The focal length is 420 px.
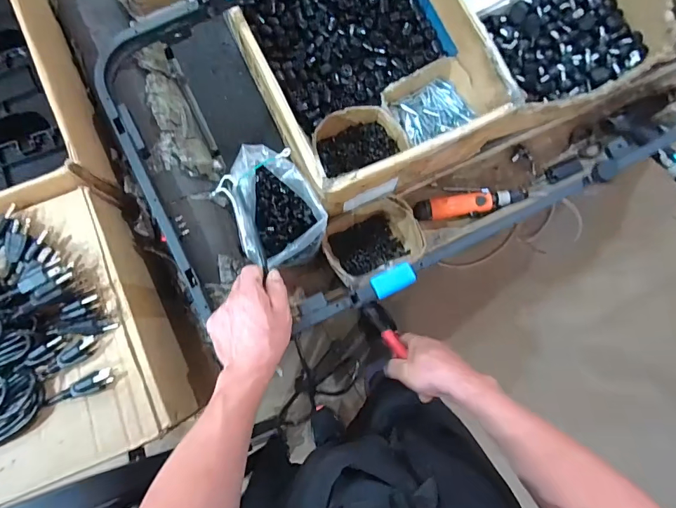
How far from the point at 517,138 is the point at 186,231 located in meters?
0.650

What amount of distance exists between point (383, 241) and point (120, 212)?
0.450 metres

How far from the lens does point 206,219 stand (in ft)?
2.005

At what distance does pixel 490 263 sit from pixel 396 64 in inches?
37.39

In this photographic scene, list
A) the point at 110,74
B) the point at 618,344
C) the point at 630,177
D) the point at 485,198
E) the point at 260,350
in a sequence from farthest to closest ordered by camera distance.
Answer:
the point at 618,344 → the point at 630,177 → the point at 485,198 → the point at 110,74 → the point at 260,350

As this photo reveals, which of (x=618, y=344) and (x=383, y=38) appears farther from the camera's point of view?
(x=618, y=344)

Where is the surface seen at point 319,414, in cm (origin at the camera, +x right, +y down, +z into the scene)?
(-6.2, 51.3, 133.1)

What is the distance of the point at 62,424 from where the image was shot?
50.3 cm

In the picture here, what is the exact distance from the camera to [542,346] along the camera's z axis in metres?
1.577

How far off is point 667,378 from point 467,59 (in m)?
1.263

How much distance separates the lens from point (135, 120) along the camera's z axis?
23.88 inches

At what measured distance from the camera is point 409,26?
79.4cm

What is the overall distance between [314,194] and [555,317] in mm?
1245

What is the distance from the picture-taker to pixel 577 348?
5.019ft

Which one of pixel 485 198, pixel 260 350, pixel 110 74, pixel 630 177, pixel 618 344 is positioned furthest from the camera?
pixel 618 344

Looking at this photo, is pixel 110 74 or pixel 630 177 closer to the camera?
pixel 110 74

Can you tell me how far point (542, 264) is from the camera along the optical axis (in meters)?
1.482

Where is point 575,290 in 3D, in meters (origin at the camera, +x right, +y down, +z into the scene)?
(0.823, 0.130, 1.490)

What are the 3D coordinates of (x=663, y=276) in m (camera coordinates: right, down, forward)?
(0.980, 0.068, 1.306)

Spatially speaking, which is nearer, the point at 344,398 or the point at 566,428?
the point at 344,398

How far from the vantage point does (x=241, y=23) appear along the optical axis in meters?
0.646

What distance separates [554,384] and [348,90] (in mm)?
1378

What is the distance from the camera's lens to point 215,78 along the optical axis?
83.8 cm
